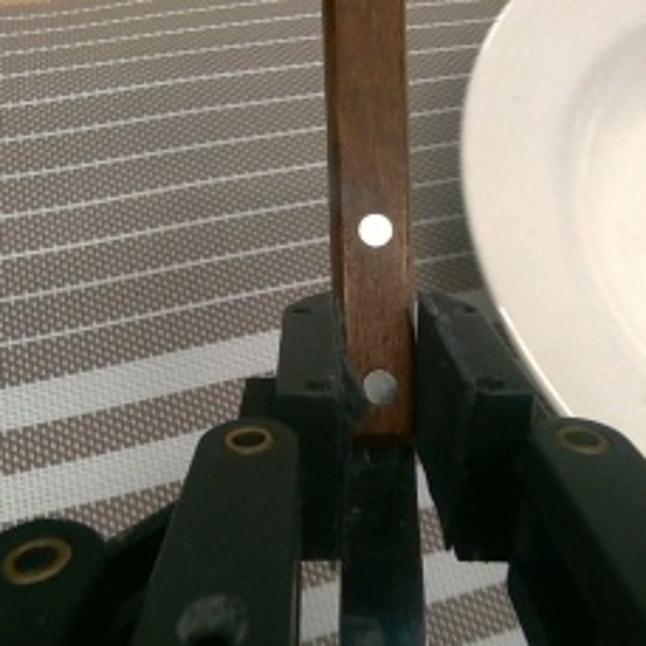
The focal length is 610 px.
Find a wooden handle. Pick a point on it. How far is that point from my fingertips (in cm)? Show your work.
Where the fingertips would meet: pixel (370, 349), depth ≈ 11.2 cm
Wooden handle: pixel (362, 156), depth ≈ 9.7 cm
Ahead = object depth - fingertip depth = 9.7 - 11.2 = -1.5 cm
Right of the fingertips ≈ -0.3 cm
Down from the fingertips ≈ -3.1 cm
Distance = sqrt(ahead^2 + right^2 + down^2) = sqrt((-1.5)^2 + (-0.3)^2 + (-3.1)^2) = 3.5 cm
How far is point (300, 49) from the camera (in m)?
0.21
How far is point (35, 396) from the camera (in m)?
0.16
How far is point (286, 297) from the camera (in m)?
0.18
